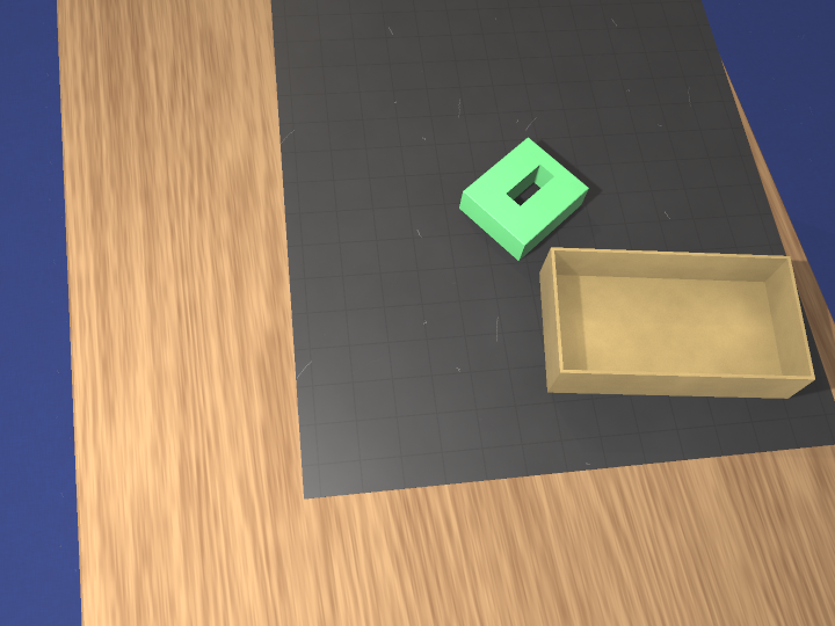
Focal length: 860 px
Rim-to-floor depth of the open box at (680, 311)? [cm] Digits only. 4
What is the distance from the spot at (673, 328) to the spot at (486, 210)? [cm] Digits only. 16
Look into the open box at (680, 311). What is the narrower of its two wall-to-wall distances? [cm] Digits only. 9
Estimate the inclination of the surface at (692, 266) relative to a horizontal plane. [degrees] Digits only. 90
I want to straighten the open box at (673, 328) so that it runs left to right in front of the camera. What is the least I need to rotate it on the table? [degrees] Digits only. 0
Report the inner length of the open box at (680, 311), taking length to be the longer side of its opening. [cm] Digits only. 17
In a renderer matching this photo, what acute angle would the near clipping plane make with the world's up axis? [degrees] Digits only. 65
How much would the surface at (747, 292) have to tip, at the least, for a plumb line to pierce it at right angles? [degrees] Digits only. 0
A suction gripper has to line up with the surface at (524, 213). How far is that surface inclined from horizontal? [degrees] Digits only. 0
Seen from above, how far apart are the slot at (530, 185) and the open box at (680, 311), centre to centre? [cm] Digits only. 14
